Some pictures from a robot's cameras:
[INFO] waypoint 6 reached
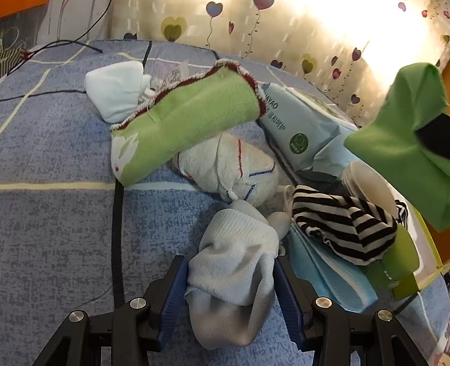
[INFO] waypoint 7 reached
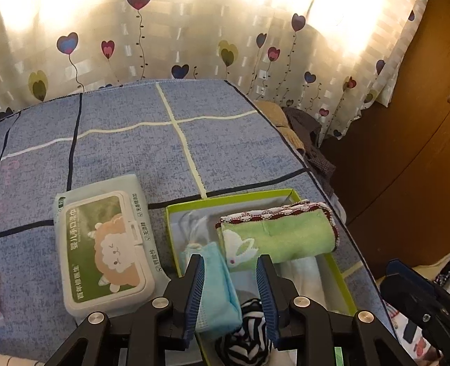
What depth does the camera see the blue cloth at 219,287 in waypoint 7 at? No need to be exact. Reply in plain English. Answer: Roughly 147 mm from the viewpoint.
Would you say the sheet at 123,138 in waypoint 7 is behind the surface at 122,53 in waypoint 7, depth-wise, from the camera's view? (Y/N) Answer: N
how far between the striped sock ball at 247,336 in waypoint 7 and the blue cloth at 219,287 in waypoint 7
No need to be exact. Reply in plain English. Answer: I get 52 mm.
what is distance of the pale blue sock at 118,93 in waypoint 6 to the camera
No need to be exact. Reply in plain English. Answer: Roughly 175 mm.
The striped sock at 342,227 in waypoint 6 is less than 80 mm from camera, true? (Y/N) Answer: N
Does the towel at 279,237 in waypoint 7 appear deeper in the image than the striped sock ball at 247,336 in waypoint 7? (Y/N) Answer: Y
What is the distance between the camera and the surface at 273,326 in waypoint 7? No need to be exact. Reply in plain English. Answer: That's 69 mm.
